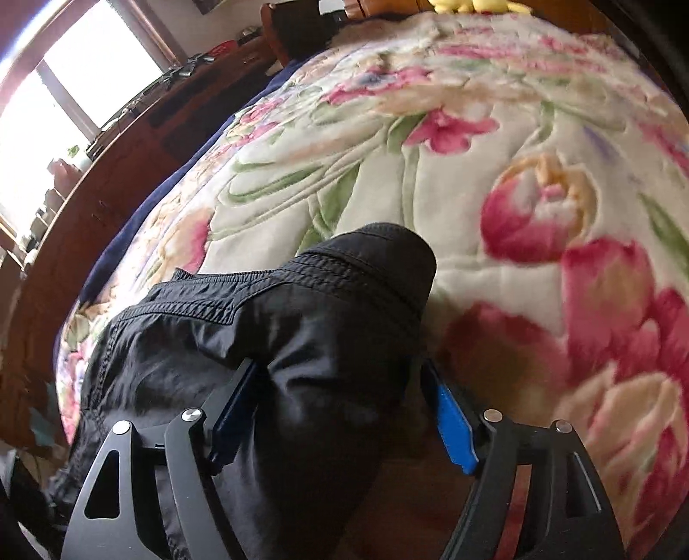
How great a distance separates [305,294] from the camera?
0.098m

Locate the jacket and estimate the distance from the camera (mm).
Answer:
(258, 310), 101 mm

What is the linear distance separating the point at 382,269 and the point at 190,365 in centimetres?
9.7

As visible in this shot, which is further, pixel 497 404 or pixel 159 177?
pixel 159 177

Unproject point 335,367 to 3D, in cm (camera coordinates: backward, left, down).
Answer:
(-8.7, 0.3, 2.5)

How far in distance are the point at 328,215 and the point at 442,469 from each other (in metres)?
0.186

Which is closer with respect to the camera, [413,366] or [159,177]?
[413,366]

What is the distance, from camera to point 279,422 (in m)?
0.085

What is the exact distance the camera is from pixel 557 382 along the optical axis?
0.097 metres

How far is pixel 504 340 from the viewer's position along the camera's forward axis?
0.119m

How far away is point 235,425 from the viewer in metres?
0.074

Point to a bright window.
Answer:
(68, 83)

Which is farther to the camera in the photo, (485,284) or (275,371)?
(485,284)

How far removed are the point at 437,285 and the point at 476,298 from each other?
24mm

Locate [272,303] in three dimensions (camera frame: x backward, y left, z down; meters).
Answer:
(-0.101, 0.028, 0.004)

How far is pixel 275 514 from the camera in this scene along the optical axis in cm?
6.8

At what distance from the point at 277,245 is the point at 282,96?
417mm

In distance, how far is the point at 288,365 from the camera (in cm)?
9.4

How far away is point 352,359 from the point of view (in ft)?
0.294
